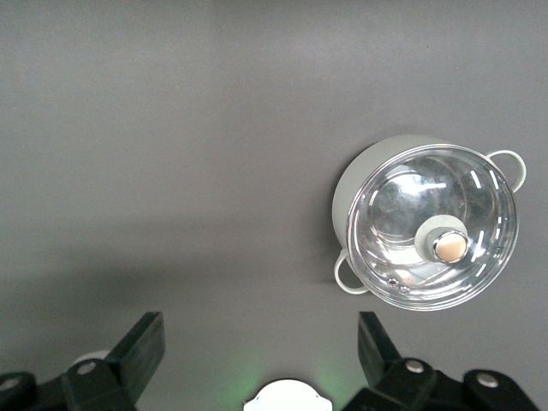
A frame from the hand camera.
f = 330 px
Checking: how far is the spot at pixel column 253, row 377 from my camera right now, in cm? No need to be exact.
Approximately 70 cm.

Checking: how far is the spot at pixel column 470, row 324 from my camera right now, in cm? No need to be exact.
Approximately 66 cm.

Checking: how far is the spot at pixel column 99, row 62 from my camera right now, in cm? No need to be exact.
Approximately 53 cm.

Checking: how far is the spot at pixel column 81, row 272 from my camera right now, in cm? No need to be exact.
Approximately 63 cm.

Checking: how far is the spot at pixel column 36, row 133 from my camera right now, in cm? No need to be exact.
Approximately 56 cm.

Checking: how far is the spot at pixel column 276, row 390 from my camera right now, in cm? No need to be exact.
Approximately 67 cm.

